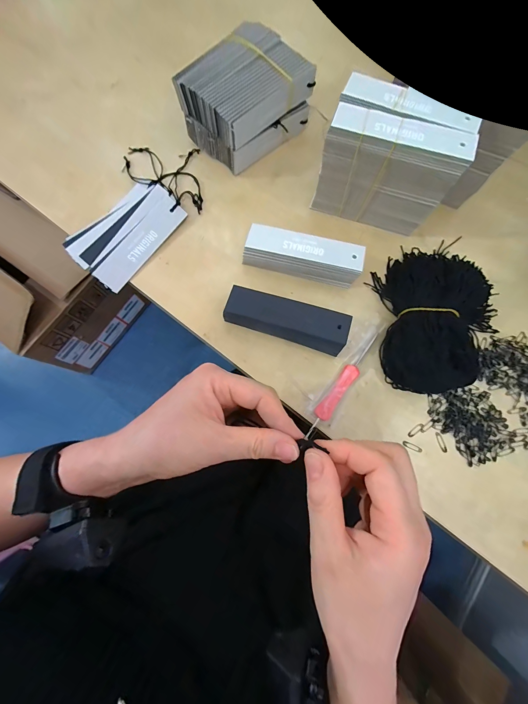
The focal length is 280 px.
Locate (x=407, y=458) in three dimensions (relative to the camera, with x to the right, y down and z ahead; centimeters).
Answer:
(9.8, 7.3, 18.9)

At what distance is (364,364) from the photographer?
0.29 metres

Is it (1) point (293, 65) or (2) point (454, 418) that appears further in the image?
(1) point (293, 65)

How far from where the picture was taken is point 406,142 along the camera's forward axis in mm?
244

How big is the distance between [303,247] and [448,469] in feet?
0.87

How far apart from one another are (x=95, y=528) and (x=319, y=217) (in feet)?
1.26

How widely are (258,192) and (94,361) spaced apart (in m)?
0.93

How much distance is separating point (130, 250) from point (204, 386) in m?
0.22

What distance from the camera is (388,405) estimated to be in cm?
28.4

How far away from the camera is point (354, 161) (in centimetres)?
27.0

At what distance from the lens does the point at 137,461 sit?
18.1 cm

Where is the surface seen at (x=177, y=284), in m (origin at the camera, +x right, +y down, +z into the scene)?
(-0.099, -0.077, 0.319)

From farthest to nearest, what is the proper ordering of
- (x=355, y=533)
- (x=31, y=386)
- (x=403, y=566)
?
(x=31, y=386)
(x=355, y=533)
(x=403, y=566)

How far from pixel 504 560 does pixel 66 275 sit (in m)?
1.65

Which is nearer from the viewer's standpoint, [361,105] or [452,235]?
[361,105]

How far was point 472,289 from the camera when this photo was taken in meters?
0.28

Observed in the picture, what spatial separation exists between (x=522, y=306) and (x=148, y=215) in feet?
1.46

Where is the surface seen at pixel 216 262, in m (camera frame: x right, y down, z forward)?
(-0.056, -0.106, 0.329)

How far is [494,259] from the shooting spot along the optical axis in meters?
0.34

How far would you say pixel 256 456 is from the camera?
186 mm

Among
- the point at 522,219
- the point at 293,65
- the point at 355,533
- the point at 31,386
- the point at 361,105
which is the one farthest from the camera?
the point at 31,386

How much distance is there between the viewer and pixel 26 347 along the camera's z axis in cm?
75.8

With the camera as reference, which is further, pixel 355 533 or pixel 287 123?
pixel 287 123
